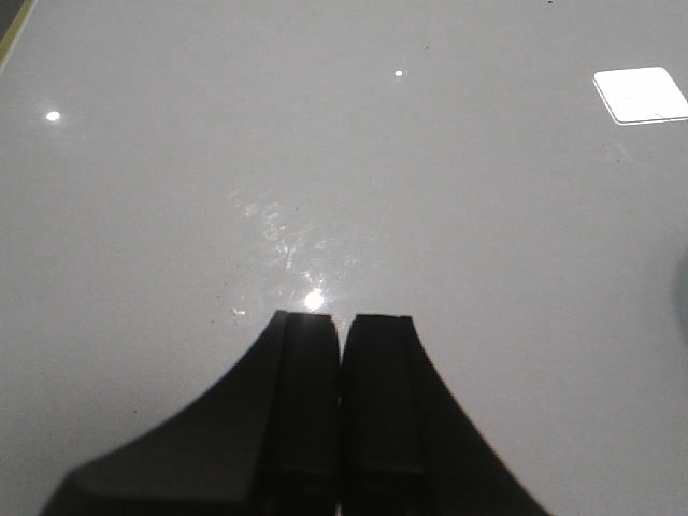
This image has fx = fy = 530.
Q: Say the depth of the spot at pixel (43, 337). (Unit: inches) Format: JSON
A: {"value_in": 15.0}
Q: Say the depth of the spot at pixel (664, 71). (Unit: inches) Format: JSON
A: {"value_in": 20.4}
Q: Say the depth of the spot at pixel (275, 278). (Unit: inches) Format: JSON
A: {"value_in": 15.7}
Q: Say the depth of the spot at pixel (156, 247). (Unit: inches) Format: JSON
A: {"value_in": 16.7}
